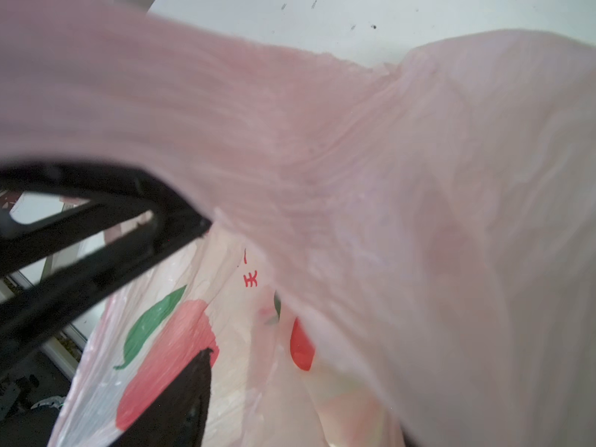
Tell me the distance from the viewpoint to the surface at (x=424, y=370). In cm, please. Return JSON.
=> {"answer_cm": 17.1}
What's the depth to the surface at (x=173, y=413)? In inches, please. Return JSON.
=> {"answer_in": 2.7}
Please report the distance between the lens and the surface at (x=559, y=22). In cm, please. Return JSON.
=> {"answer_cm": 24.0}
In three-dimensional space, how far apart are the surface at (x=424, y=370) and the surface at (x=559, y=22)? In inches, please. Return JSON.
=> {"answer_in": 13.3}
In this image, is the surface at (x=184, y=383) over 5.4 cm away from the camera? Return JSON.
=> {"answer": true}
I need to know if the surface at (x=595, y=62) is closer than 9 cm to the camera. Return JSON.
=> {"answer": false}
